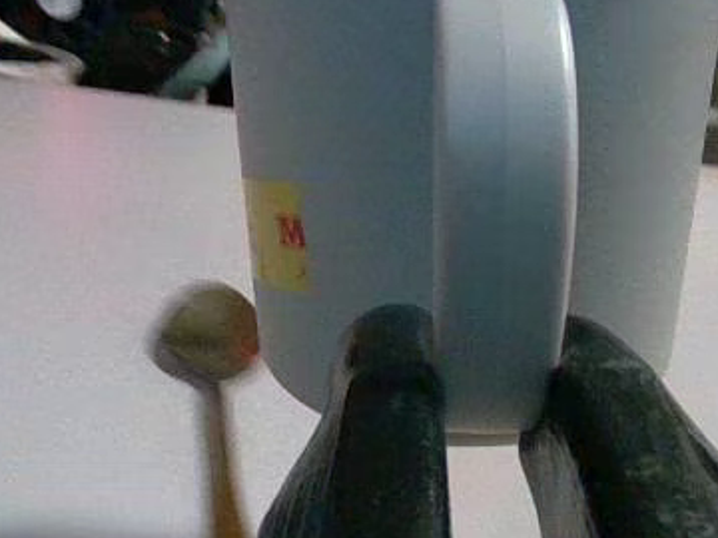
The direct distance between the pale blue mug at column 467, row 112 and the spot at pixel column 447, row 299 works out to 1.9cm.
The depth of the spot at pixel column 104, row 407 is 26.7cm.
The pale blue mug at column 467, row 112 has a depth from the camera of 7.8cm.
The real-world distance between the spot at pixel column 12, row 50 and the spot at pixel column 535, row 250 is approximately 88.7cm.
Relative to the camera, the spot at pixel column 631, row 242 sits at a depth of 12.2cm.
From where the picture was taken, the spot at pixel column 168, row 517 is about 22.2cm away.
From the lens, the spot at pixel column 12, row 50 is about 85.5cm away.
The straight-line distance between the spot at pixel column 631, row 242 and the spot at pixel column 168, row 517 is 15.3cm.
